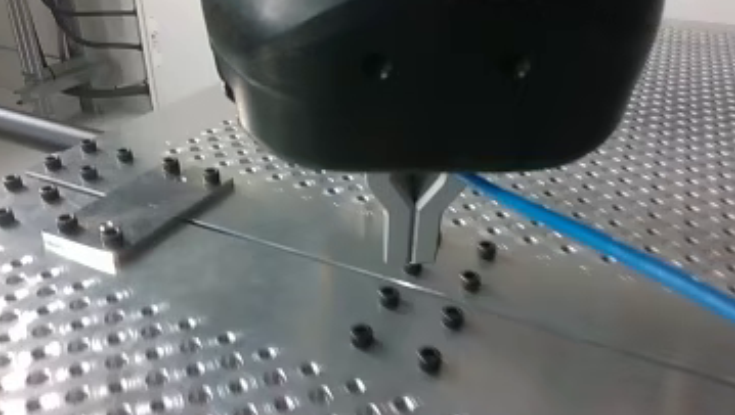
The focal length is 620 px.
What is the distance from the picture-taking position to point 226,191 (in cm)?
37.4

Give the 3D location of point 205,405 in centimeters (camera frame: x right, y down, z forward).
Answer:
(-5.9, 7.3, 22.8)

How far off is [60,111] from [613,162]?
2.16 m

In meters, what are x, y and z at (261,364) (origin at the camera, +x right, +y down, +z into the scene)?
(-0.042, 0.063, 0.247)

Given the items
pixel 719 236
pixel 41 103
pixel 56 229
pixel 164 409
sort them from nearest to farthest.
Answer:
pixel 164 409 < pixel 56 229 < pixel 719 236 < pixel 41 103

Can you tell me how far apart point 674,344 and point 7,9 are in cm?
217.7

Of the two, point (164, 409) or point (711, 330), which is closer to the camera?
point (164, 409)

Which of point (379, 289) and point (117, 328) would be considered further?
point (379, 289)

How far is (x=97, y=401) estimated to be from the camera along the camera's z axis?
0.746ft

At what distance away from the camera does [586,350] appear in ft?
0.86

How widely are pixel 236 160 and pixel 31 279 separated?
0.15 meters

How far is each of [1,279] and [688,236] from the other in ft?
1.16

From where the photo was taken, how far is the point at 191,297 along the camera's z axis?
28.3cm

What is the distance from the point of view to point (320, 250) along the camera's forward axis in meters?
0.32

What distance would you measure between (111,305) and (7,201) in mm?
127

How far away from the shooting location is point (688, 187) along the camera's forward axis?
0.40 meters

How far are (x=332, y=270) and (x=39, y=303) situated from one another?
5.19 inches

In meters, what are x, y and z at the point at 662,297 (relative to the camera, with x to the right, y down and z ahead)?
(0.140, 0.043, 0.297)

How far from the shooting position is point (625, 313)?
0.28 m

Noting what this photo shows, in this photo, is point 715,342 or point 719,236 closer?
point 715,342

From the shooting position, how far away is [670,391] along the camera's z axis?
24.3 centimetres

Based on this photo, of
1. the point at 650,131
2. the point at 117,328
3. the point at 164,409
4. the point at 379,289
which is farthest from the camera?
the point at 650,131

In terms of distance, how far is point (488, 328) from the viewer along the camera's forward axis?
27.2cm
